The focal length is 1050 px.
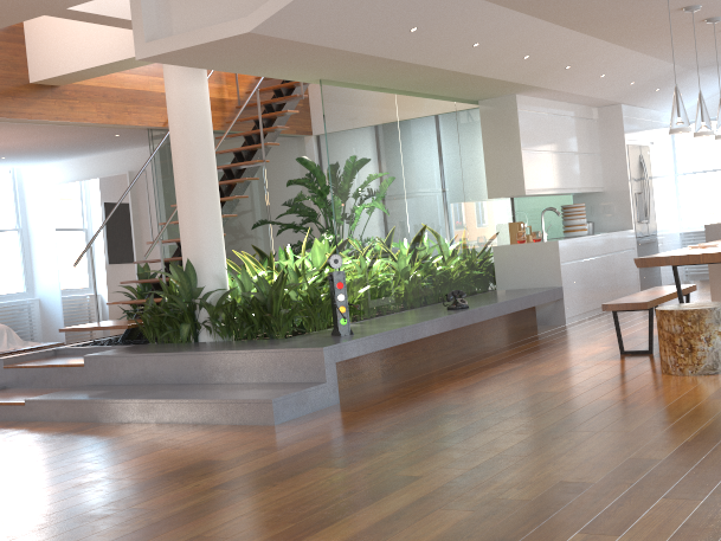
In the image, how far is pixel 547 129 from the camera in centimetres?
1102

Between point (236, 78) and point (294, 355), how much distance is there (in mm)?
5013

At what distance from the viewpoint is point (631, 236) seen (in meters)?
12.3

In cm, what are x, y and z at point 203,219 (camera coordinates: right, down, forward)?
(-118, -38, 778)

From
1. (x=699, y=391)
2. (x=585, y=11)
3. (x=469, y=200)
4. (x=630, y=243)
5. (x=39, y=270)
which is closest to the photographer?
(x=699, y=391)

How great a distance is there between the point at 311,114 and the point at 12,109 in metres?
4.52

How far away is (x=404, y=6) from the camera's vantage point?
6.63 metres

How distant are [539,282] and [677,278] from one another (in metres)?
3.03

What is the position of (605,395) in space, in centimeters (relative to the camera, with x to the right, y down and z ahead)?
(137, 71, 603)

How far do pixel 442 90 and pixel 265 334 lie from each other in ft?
9.32

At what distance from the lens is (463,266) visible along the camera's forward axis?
32.8 ft

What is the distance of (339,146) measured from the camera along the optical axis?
818 cm

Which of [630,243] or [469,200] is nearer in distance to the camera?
[469,200]

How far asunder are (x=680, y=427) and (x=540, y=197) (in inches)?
278

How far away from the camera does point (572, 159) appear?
11613mm

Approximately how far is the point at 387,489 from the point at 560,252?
6.37 m

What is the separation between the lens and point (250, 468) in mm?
4902

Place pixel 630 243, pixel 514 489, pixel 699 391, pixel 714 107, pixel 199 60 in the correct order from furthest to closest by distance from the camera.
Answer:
pixel 714 107, pixel 630 243, pixel 199 60, pixel 699 391, pixel 514 489

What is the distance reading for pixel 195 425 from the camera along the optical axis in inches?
246

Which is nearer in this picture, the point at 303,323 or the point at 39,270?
the point at 303,323

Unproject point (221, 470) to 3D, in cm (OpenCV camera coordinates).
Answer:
(-65, 94, 490)

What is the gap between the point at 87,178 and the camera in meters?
12.5

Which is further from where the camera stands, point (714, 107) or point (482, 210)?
point (714, 107)
